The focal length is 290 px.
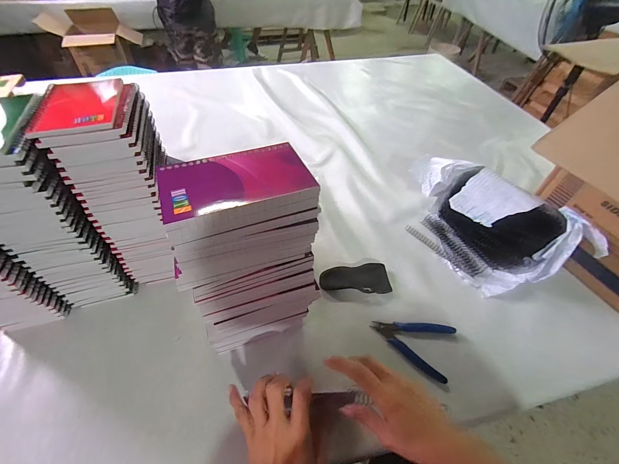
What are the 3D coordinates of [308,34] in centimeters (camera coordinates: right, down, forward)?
(-0.4, -148.1, 219.9)

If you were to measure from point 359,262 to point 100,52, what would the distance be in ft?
6.642

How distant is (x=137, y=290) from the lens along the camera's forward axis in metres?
0.484

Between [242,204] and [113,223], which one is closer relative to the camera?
[242,204]

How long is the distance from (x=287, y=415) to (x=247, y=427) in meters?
0.049

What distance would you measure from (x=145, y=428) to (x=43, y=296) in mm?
238

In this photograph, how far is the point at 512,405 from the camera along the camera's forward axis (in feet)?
1.257

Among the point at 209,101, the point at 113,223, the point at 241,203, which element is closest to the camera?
the point at 241,203

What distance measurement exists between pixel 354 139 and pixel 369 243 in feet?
1.115

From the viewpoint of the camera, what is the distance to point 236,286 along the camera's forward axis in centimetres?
30.9

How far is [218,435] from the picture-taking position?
1.168ft

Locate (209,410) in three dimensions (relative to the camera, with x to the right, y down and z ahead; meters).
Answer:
(-0.127, 0.226, 0.371)

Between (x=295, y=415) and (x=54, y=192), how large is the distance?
14.28 inches

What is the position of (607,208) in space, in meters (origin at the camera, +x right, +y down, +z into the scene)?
(0.446, -0.036, 0.437)

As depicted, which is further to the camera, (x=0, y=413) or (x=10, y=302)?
(x=10, y=302)

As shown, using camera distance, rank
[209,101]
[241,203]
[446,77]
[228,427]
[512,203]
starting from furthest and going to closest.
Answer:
[446,77]
[209,101]
[512,203]
[228,427]
[241,203]

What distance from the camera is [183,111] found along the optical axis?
869 mm

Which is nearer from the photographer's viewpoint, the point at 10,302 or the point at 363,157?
the point at 10,302

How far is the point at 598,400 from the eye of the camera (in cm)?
105.2

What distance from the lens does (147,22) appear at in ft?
6.174

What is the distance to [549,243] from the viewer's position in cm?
46.4

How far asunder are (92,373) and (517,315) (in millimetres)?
634

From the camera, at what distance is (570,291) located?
1.621 ft
